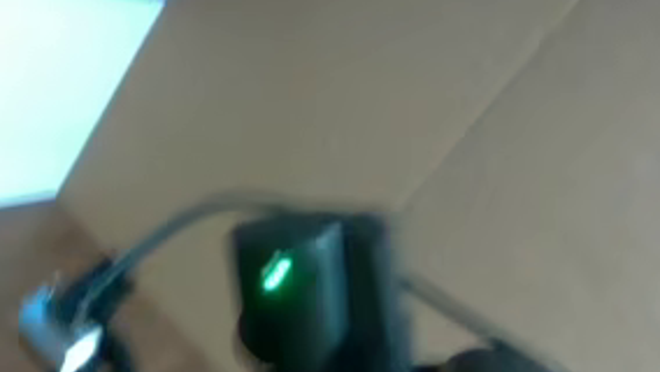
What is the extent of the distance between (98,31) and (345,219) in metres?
0.708

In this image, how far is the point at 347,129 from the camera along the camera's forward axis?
0.935m

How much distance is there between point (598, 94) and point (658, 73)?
54 mm

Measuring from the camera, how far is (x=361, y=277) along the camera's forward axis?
0.301m

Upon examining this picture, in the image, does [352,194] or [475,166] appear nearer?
[475,166]

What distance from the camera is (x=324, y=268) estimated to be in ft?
0.970

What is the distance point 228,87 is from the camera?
0.986 metres

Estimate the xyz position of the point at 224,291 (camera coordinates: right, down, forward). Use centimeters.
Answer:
(-14.8, 14.6, 103.3)

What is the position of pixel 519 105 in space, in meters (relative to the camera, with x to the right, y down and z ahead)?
(0.193, -0.084, 0.862)

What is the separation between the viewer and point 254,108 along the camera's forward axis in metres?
0.975

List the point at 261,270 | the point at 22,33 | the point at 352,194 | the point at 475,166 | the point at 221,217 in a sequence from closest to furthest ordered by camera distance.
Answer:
the point at 261,270 → the point at 22,33 → the point at 475,166 → the point at 352,194 → the point at 221,217

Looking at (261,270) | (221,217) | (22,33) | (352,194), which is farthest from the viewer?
(221,217)

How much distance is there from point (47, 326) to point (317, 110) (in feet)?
2.148

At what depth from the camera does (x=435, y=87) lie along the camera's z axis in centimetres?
89.0

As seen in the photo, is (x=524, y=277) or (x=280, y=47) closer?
(x=524, y=277)

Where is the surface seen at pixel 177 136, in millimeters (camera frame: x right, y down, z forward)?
(-211, -69, 1026)

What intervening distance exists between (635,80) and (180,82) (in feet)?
1.747

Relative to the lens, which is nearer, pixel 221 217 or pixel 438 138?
pixel 438 138

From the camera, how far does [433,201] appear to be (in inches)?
35.91

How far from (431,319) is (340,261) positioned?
2.142ft

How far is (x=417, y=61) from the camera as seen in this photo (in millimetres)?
894

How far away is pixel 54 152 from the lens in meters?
1.034

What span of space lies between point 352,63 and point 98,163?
1.356ft
